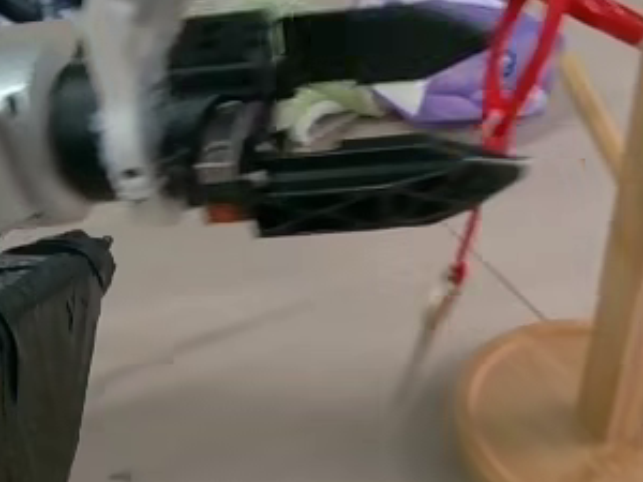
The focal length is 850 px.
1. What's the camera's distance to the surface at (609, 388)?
Roughly 33.7 centimetres.
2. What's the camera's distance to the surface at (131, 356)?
Roughly 39.3 centimetres.
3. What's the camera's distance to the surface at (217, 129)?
Roughly 25.2 centimetres.
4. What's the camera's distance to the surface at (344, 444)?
Roughly 35.2 centimetres.
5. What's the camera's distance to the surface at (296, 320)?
Roughly 41.5 centimetres.
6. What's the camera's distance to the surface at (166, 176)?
Roughly 25.3 centimetres.
